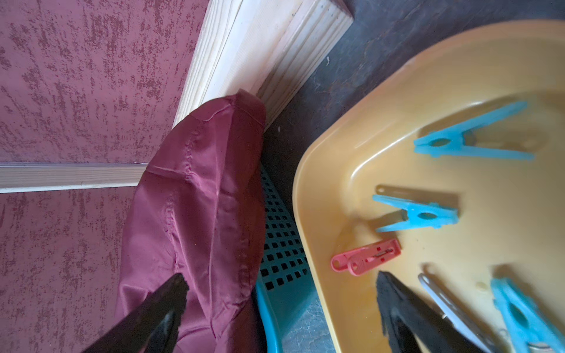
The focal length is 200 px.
How far left or right, up or down, and forward or back must the fingertips move to reach the teal basket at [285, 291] in centimetres? 0.5 centimetres to the right, 7.9 centimetres down and 5.2 centimetres forward from the fingertips.
Work out where to send the fingers, relative to themselves, to reach the yellow tray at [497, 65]. In centimetres, please. 10.5 centimetres to the right, 8.8 centimetres up and 4.6 centimetres forward to get there.
You're trying to reach the red clip. Move left or right? Right, I think.
how far in front of the tool tip is the clothespin at [444, 142], along the approach
In centimetres, please. About 7.0 centimetres along the axis.
Vertically, in the gripper's view, how far is the clothespin at [444, 142] from the jaws' center line in centimetres? Moving 4.4 centimetres up aligns it.
Left or right of the claw is the clothespin at [444, 142]? I'd say right.
